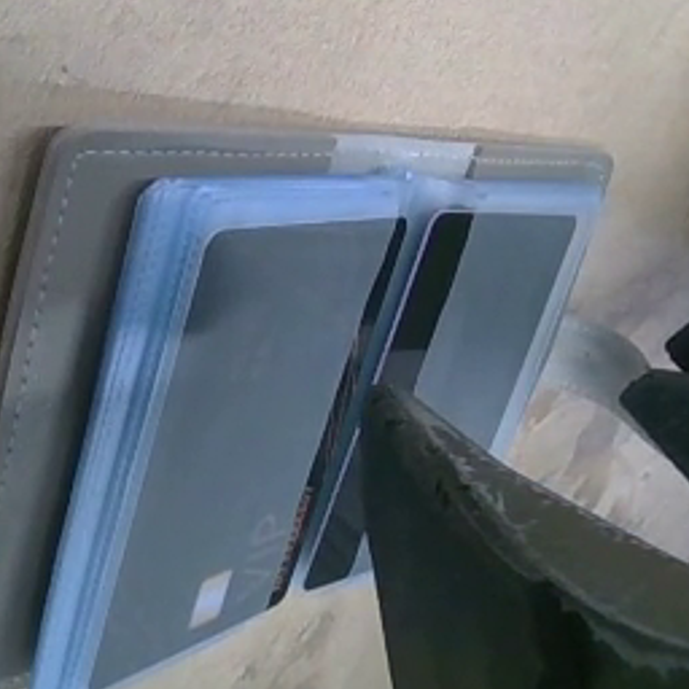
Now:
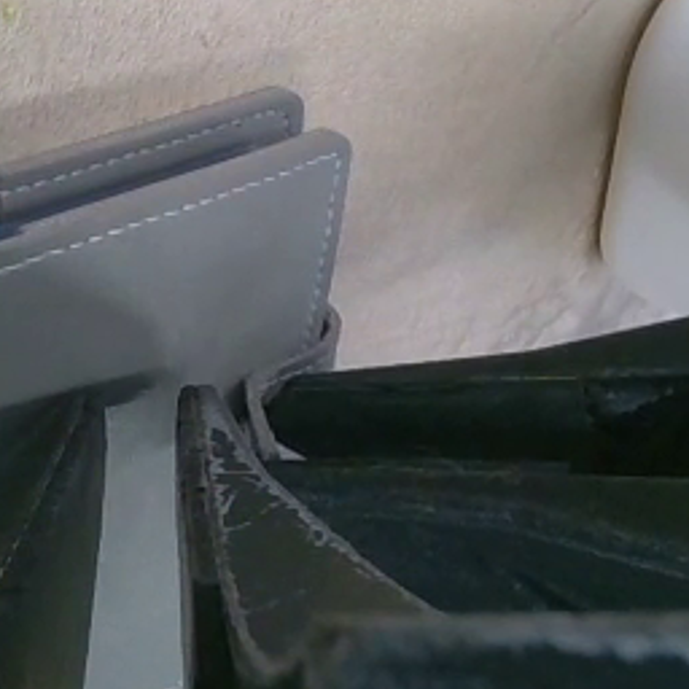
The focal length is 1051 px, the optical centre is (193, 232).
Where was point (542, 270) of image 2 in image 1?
[656, 245]
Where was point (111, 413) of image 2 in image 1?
moved
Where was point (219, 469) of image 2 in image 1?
on the gripper
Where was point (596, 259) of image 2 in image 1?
out of view
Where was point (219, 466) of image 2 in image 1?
on the gripper
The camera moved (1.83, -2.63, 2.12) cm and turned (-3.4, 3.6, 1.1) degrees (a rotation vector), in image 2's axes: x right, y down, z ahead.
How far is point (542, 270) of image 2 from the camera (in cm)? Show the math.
Same point in image 1: (656, 245)
Lens distortion: small
With the camera's turn undone = (656, 245) rotated by (3.4, -3.6, -1.1) degrees = (579, 175)
Disparity in y = 175 - 270 = -95 px
Pixels from centre = 175 - 232 = -57 px
Depth = (focal length * move down - pixels from centre * move ahead) / disparity = (1051 * (-2.63) - (-57) * 2.12) / (-95) = (-2764.13 - (-120.84)) / (-95) = -2643.29 / (-95) = 27.8 cm
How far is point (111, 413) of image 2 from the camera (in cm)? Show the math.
Same point in image 1: it moved, so can't triangulate
Estimated depth ≈ 15.2 cm
